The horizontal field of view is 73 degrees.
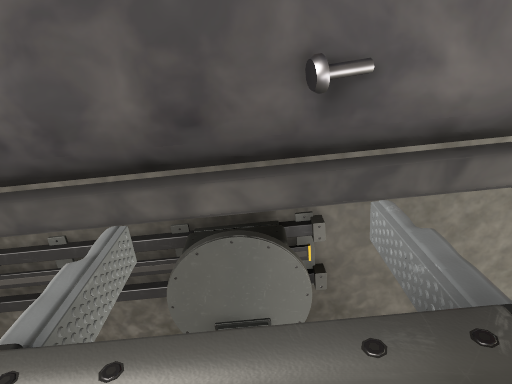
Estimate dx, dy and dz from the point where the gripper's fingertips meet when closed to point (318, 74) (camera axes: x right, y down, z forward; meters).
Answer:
(0.034, -0.077, 0.011)

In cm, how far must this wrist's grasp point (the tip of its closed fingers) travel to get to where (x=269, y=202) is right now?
5.8

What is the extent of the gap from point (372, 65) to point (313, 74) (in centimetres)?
3.3

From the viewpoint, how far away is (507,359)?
0.061 m

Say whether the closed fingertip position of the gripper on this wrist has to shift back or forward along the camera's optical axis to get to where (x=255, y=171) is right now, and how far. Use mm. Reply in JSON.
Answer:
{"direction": "forward", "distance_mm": 53}

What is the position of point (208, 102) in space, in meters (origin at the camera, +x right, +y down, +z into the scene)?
(-0.027, -0.050, 0.194)

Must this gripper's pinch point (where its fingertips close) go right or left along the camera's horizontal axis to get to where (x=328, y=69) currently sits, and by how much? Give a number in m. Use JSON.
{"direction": "right", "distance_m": 0.038}

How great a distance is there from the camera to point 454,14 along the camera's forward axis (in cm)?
17.9

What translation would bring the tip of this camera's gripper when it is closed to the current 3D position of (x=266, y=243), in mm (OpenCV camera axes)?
(30, 118, 763)

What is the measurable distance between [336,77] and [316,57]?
0.052 feet

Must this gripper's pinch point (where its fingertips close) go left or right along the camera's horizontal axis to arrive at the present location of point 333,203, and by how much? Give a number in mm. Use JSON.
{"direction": "right", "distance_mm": 52}

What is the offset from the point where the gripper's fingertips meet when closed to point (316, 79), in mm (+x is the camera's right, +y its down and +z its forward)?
(33, -76, 13)

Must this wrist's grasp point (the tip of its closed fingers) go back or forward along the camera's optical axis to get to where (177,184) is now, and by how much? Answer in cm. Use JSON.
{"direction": "forward", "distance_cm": 5.2}

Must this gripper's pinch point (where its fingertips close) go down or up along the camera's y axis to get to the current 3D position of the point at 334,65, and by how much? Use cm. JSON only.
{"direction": "up", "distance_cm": 8.4}

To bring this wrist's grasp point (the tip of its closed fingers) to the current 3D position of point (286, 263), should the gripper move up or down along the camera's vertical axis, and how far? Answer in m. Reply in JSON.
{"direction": "down", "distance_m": 0.176}

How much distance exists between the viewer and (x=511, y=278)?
50.27 inches

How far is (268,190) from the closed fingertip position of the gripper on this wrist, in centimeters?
5.7

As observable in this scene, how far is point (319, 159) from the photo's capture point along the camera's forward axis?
43.01 inches

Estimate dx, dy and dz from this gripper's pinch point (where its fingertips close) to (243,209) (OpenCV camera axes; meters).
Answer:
(-0.005, -0.008, 0.058)
